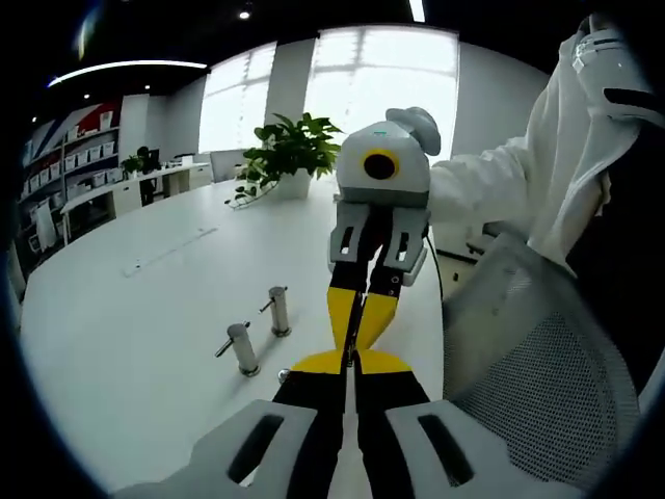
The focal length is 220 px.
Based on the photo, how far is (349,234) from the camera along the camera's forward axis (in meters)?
0.180

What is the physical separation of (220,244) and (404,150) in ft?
1.500

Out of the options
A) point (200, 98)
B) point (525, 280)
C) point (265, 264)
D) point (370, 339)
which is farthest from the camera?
point (200, 98)

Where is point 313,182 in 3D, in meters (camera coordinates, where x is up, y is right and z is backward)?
(0.426, -0.199, -1.255)

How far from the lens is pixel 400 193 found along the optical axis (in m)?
0.166

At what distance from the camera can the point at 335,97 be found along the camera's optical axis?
7.007ft

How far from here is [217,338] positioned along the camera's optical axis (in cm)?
23.2

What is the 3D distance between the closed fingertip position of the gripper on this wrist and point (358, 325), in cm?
2.8

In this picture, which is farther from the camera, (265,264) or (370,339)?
(265,264)

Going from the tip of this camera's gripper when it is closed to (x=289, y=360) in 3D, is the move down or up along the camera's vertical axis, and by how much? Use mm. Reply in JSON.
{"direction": "down", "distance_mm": 64}

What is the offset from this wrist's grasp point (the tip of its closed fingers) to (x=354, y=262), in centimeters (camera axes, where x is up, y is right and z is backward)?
(5.2, 0.3, -4.7)

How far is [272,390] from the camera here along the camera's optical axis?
18.8 centimetres

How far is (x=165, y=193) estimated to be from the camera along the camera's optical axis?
274.5 centimetres

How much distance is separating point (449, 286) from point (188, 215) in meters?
1.841

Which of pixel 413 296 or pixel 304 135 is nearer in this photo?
pixel 413 296

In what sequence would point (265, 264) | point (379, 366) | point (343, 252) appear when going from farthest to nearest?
point (265, 264)
point (343, 252)
point (379, 366)

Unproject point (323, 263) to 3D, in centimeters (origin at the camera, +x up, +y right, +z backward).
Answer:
(-1.9, -4.5, -43.3)

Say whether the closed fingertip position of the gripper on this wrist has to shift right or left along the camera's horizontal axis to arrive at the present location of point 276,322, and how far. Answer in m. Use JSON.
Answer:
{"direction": "left", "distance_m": 0.089}

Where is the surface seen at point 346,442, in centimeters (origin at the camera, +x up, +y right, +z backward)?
(-17.3, 0.0, -14.7)

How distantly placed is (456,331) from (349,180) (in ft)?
0.892

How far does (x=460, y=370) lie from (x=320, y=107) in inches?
111.16

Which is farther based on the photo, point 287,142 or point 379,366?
point 287,142

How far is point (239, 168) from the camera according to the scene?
147.4cm

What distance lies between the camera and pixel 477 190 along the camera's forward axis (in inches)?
9.63

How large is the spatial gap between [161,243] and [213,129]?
12.564 ft

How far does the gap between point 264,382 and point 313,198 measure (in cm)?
80.9

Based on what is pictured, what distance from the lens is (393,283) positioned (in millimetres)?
148
